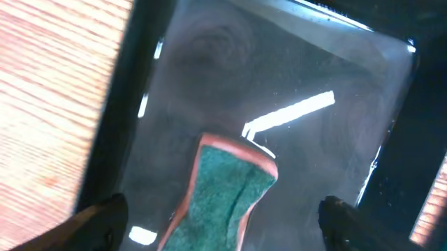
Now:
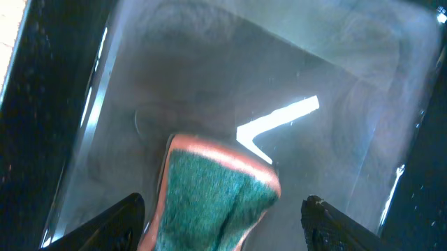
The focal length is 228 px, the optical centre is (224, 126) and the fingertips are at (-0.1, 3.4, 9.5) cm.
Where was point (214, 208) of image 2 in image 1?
[230, 186]
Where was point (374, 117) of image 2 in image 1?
[355, 123]
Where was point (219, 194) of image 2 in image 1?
[234, 177]
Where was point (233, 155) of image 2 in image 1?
[244, 149]
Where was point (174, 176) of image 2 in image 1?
[203, 163]
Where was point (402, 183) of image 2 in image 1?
[374, 176]
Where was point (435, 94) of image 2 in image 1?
[404, 107]
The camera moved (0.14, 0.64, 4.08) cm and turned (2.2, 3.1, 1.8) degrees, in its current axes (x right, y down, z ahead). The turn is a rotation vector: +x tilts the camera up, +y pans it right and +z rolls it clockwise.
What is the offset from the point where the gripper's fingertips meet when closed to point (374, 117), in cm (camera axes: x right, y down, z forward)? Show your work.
In image 1: (355, 123)
Lens distortion: small
With the camera's turn undone = (355, 123) rotated by (-2.2, -3.1, -1.8) degrees = (339, 128)
Disparity in x = 339 - 374 = -35 px
Pixels from centre = 339 - 224 = 115 px
Depth = (focal length * move right - pixels from centre * move ahead) / disparity = (228 * 0.14 - 115 * 4.08) / (-35) = (31.92 - 469.2) / (-35) = -437.28 / (-35) = 12.5 cm
Right of the camera: about 8.4 cm
Down from the camera: about -0.5 cm
From the fingertips = (right, down, depth) - fingertips = (8.4, -0.5, 12.5) - (-0.1, 3.4, 9.5) = (8.5, -3.9, 3.0) cm
If I closed now, would that point be between the fingertips? no
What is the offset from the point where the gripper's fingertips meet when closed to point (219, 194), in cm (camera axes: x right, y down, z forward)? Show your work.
In image 1: (234, 177)
Lens distortion: small
With the camera's turn undone = (234, 177) rotated by (-2.2, -3.1, -1.8) degrees = (223, 186)
Disparity in y = 186 - 194 = -8 px, too small to triangulate
Depth: about 9.3 cm
Right of the camera = (x - centre x) * depth / focal length = (219 - 224) * 9.3 / 228 = -0.2 cm
Down from the camera = (y - centre y) * depth / focal length = (194 - 126) * 9.3 / 228 = 2.8 cm
From the fingertips = (right, down, depth) - fingertips = (-0.2, 2.8, 9.3) - (-0.1, 3.4, 9.5) = (-0.1, -0.6, -0.2) cm
If I closed now, would that point be between the fingertips? yes
